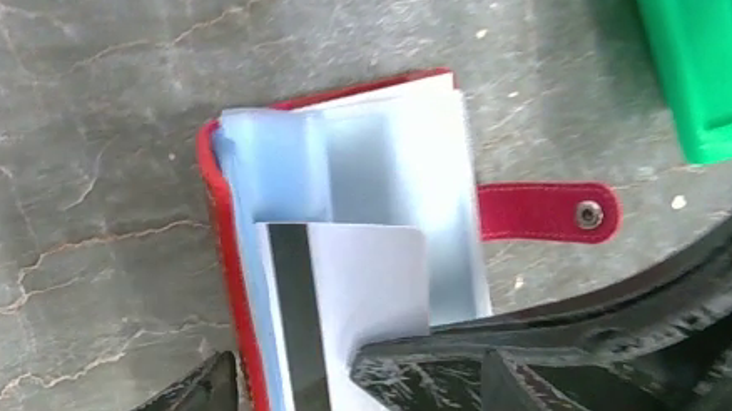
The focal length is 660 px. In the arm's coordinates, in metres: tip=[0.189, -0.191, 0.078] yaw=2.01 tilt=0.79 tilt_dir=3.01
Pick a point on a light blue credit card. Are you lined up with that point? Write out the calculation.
Light blue credit card: pixel (381, 301)
Going straight down, the gripper lands at: (266, 312)
Offset right in the picture: about 0.029 m
Offset up in the picture: about 0.005 m
Picture right, in the arm's axes = (cos(yaw), sin(yaw)) = (cos(2.01), sin(2.01)) = (-0.425, 0.905)
Picture up, in the arm's axes = (-sin(yaw), cos(yaw)) = (-0.905, -0.425)
Move = offset right * picture right + offset up * picture up = 0.029 * (-0.425, 0.905) + 0.005 * (-0.905, -0.425) = (-0.017, 0.024) m
Goal = tip + move = (0.189, -0.191) + (-0.017, 0.024) = (0.172, -0.167) m
Distance to move = sqrt((-0.017)^2 + 0.024^2) = 0.029 m
Lined up (within 0.02 m)? 0.029 >= 0.02, so no
